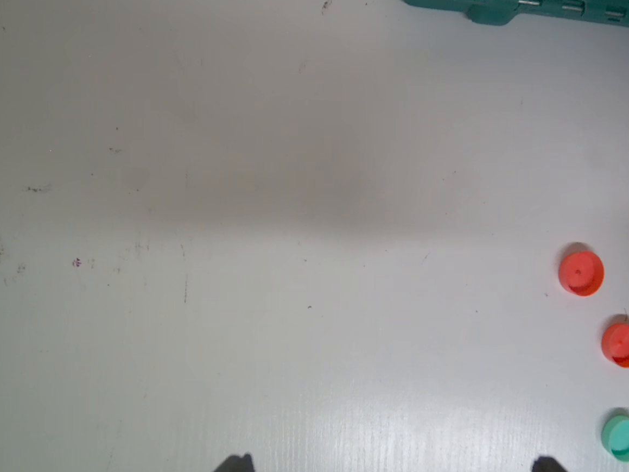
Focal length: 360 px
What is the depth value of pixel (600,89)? Somewhere near 0.205 meters.
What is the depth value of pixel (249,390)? Somewhere near 0.220 meters.
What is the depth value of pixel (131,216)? Somewhere near 0.231 meters.
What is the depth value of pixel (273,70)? Somewhere near 0.226 meters.
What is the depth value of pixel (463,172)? Somewhere near 0.212 meters.
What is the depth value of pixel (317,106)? Somewhere near 0.222 meters.
